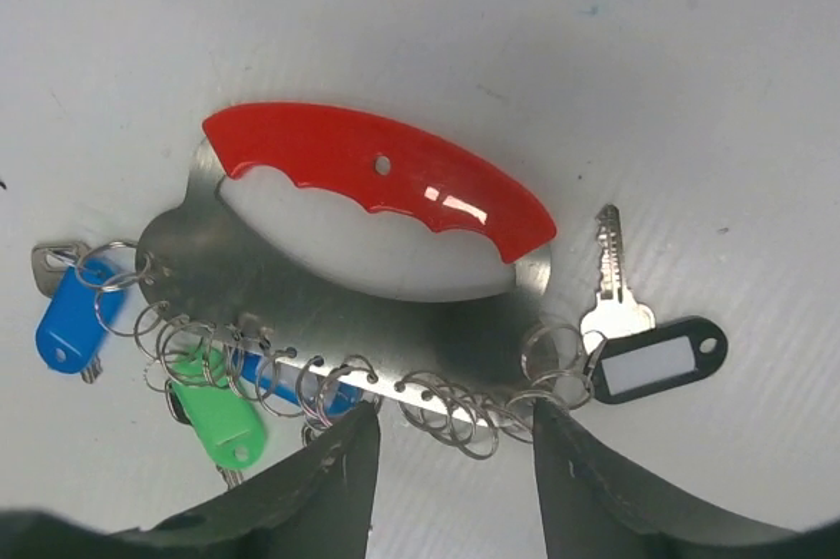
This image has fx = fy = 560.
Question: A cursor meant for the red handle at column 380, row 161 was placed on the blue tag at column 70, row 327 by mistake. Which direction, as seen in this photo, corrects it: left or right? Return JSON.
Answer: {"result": "right"}

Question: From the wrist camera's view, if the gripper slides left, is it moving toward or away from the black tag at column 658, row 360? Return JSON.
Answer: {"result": "away from"}

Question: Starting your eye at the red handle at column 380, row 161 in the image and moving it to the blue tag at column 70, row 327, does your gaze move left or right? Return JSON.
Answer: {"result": "left"}

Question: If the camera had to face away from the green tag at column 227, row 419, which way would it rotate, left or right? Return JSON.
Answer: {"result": "right"}

